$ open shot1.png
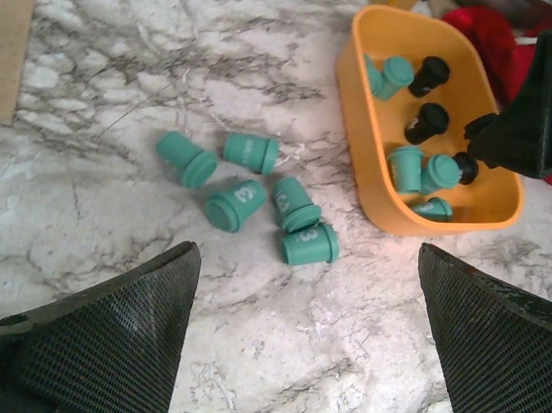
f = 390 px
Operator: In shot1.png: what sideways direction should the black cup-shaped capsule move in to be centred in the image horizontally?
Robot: Left
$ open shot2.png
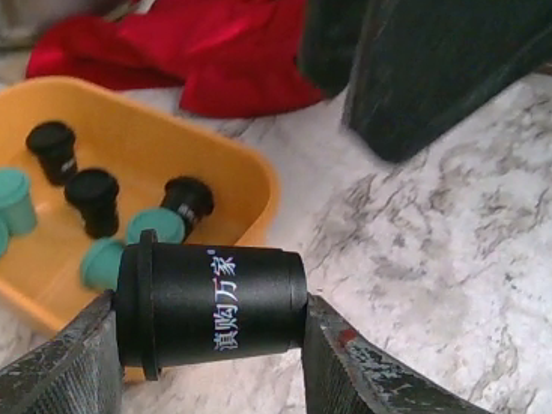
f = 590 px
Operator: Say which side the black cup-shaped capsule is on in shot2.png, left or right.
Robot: Left
